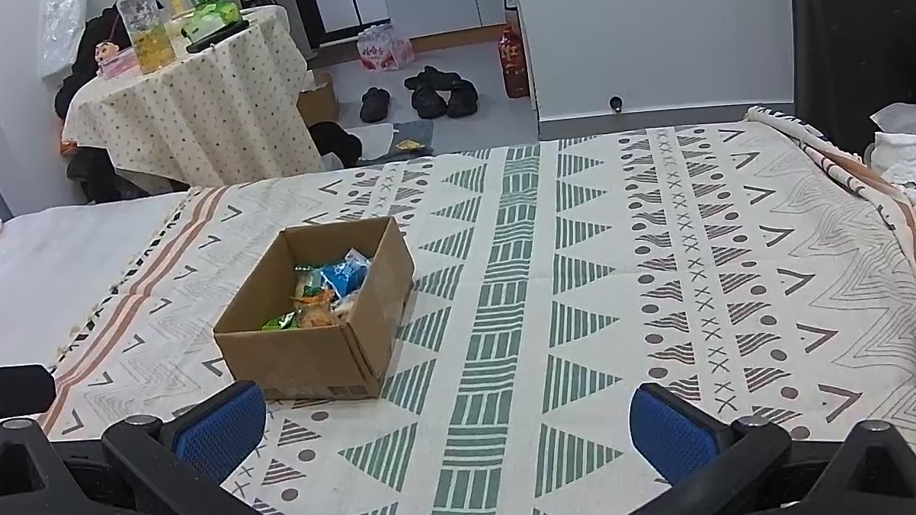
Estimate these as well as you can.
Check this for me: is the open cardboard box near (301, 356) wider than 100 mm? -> Yep
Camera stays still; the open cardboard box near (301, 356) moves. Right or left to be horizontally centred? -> Right
